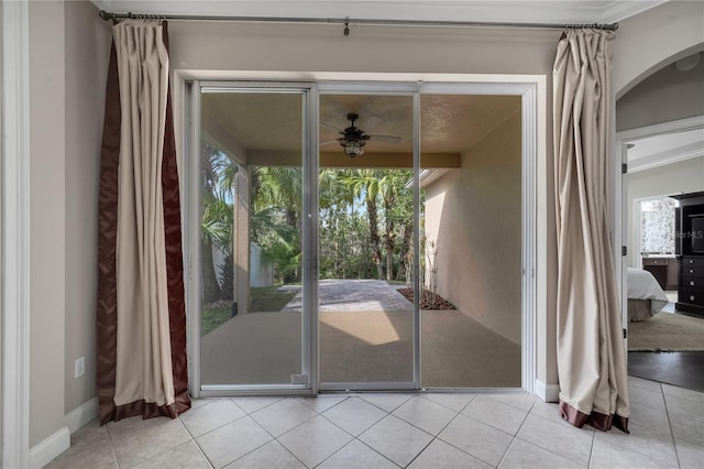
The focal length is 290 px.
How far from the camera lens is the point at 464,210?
5.02 meters

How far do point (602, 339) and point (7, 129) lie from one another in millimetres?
3438

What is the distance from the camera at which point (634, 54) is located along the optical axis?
1.94m

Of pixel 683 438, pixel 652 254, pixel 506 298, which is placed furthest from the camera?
pixel 652 254

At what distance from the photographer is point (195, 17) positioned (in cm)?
194

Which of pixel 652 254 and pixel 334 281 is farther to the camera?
pixel 652 254

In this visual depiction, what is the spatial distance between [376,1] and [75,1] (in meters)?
1.85

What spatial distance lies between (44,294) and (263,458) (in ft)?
4.71

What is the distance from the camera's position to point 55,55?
1.55m

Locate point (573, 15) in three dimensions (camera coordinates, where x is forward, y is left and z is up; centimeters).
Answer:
(196, -152, 150)

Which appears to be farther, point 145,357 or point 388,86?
point 388,86

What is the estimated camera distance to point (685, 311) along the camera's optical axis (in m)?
4.73

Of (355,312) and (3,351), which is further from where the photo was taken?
(355,312)

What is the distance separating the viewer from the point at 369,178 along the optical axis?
88.7 inches

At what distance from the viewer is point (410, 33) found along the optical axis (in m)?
2.03

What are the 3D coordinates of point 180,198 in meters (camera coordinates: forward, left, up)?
(2.03, 1.21, 0.25)

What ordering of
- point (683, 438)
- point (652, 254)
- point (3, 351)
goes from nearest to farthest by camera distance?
point (3, 351) → point (683, 438) → point (652, 254)

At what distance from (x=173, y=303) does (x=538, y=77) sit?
117 inches

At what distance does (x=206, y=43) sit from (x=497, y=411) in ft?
10.6

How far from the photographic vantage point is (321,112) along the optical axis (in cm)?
221

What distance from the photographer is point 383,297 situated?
231 cm

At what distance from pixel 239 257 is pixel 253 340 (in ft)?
2.14

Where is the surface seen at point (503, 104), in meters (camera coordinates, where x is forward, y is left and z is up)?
(3.29, -1.74, 1.50)
